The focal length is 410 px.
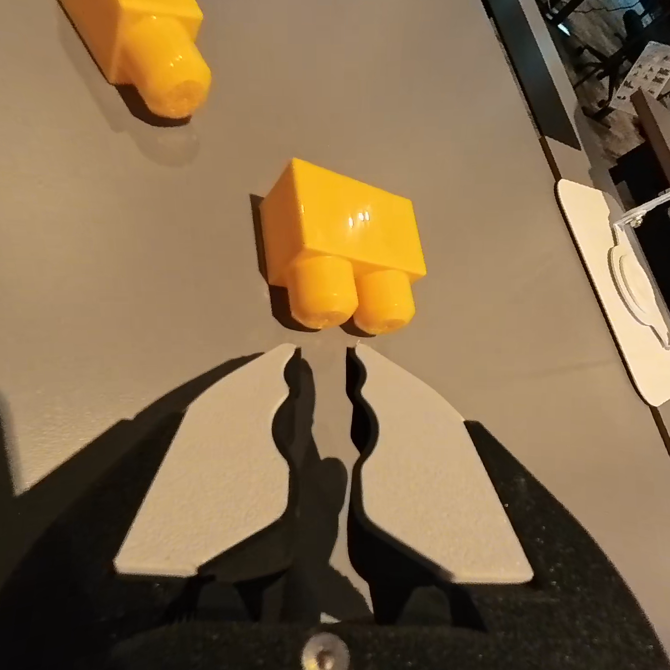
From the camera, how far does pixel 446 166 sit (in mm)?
296

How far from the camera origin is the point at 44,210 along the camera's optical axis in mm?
130

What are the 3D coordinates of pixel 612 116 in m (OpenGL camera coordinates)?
(2.732, 2.127, -4.350)

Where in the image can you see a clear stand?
(614,288)

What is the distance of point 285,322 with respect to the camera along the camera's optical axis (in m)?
0.169

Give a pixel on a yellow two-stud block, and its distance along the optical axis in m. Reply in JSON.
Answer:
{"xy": [341, 225], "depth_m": 0.161}

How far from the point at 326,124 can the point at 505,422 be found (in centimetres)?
19.3

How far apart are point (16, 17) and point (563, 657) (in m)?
0.230

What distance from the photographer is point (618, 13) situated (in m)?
5.180

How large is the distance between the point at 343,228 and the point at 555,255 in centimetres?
26.4

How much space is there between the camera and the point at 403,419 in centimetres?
9.1

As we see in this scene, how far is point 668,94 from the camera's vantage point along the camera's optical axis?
495.7 cm

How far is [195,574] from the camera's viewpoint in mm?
58

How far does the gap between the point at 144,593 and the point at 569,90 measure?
678 mm

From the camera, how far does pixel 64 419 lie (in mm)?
112

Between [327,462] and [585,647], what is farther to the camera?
[327,462]

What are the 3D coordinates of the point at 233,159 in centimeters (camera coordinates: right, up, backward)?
(-4.5, 7.6, -18.5)

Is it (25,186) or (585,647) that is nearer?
(585,647)
